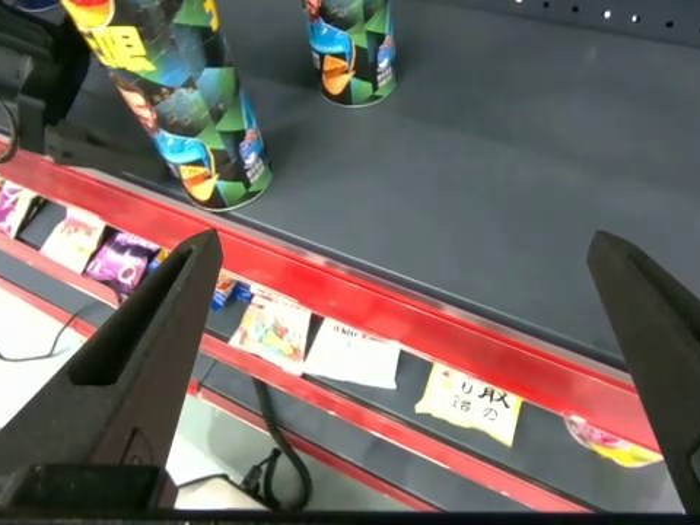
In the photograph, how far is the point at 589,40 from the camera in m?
0.397

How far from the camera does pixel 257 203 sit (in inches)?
13.48

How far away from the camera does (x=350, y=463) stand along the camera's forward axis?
100.6 cm

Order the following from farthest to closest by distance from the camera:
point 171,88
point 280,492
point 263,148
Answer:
point 280,492, point 263,148, point 171,88

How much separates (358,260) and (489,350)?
0.097 m

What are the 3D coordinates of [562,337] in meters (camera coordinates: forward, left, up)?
(0.263, -0.118, -0.042)

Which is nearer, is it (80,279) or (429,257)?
(429,257)

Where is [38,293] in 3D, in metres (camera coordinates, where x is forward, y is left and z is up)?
(1.330, 0.844, -0.085)

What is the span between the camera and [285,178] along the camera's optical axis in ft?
1.155

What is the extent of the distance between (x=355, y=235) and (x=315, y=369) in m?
0.423

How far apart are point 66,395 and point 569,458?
65.8 cm

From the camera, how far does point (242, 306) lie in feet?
2.524

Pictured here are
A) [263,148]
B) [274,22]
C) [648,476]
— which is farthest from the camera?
[648,476]

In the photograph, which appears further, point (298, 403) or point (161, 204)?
point (298, 403)

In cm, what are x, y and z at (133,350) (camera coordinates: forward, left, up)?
(8.8, 3.9, -1.6)

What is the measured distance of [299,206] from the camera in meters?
0.336

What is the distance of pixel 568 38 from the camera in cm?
40.0

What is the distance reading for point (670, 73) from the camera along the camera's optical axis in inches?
14.37

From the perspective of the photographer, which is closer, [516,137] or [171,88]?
[171,88]

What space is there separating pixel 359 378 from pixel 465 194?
418mm

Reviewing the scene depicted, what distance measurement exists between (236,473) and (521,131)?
1024 millimetres

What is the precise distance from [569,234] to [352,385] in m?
0.455

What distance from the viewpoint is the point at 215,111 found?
27.1cm
